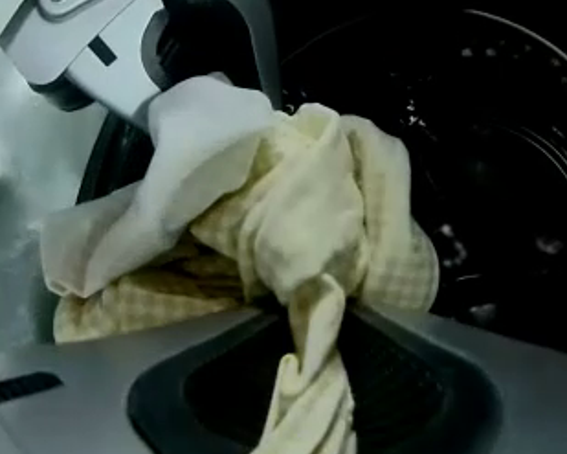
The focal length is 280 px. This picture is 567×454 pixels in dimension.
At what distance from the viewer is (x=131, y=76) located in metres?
0.10

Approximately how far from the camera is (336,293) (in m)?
0.10

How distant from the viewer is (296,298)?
0.331 feet

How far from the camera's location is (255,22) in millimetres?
117

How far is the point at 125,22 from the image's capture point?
0.297 ft

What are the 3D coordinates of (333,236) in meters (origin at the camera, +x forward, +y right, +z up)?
(0.101, 0.018, -0.004)

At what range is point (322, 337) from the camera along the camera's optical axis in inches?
3.87

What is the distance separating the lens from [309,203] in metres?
0.10

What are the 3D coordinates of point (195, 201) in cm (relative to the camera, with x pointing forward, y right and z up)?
(11.0, -3.5, 0.9)

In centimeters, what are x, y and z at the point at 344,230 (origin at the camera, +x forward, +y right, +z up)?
(10.2, 2.2, -0.2)

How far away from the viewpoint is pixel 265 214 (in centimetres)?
10.3

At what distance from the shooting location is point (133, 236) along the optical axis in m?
0.11
